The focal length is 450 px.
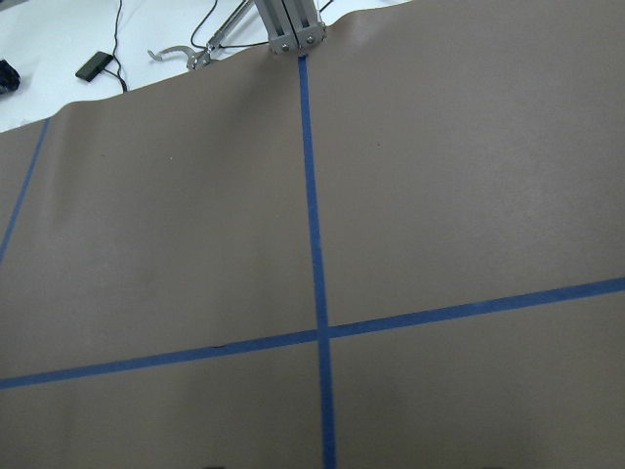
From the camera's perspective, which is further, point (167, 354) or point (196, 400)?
point (167, 354)

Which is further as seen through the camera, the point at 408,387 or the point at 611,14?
the point at 611,14

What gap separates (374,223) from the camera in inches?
16.41

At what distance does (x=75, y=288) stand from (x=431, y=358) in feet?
1.249

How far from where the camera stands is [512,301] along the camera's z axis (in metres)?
0.346

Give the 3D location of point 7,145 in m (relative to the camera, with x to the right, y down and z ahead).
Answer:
(-0.459, -0.132, 0.675)

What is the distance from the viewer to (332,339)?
14.76 inches

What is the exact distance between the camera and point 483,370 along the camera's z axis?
329mm

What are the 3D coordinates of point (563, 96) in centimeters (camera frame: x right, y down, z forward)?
(23.6, -12.8, 42.2)

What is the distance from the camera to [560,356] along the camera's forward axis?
1.044 feet

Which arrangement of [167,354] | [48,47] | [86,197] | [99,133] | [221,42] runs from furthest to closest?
[48,47], [221,42], [99,133], [86,197], [167,354]

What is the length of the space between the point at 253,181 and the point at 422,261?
20.5 centimetres

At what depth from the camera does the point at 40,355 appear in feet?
1.512

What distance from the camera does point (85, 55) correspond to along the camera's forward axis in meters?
0.953

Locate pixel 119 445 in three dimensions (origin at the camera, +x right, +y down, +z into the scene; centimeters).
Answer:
(-16.6, 18.2, 38.6)

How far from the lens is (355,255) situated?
40.6 centimetres

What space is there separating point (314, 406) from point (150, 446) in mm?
146

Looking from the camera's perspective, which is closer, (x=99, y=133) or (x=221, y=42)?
(x=99, y=133)

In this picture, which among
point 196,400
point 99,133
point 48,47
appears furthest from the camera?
point 48,47

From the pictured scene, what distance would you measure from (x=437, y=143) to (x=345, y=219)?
118 mm

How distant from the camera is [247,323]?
40.6 centimetres

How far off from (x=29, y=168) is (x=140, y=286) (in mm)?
309
